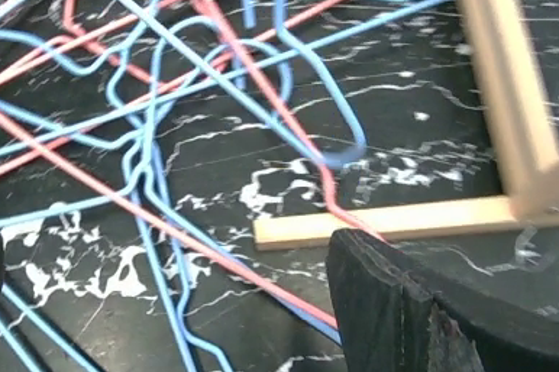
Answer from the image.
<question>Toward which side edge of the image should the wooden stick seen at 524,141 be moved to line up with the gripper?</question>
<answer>left</answer>
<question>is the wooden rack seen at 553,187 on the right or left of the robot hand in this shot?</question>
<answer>right</answer>
